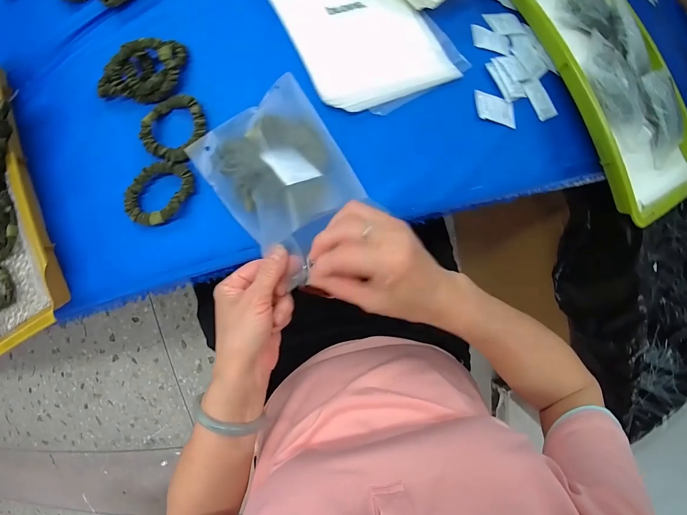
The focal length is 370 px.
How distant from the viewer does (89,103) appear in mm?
313

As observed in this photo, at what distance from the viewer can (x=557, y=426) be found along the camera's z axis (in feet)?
0.880

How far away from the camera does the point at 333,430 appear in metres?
0.308

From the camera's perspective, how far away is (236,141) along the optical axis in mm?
297

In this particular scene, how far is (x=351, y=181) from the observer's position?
314 mm

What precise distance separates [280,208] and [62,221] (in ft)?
0.842

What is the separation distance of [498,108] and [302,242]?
10.41 inches

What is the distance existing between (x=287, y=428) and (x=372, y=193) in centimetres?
24.7

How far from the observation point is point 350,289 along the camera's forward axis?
285 millimetres

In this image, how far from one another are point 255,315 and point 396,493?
175mm

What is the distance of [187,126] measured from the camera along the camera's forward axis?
32.0 centimetres

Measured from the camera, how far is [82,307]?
0.328 m

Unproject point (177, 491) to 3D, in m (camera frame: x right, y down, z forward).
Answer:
(-0.152, 0.229, 0.273)

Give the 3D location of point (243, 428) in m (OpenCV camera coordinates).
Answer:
(-0.086, 0.154, 0.293)

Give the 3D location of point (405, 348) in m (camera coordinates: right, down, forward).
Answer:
(0.070, 0.098, 0.389)

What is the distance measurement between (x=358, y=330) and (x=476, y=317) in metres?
0.337

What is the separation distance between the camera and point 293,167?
0.967 feet

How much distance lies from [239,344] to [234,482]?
146mm
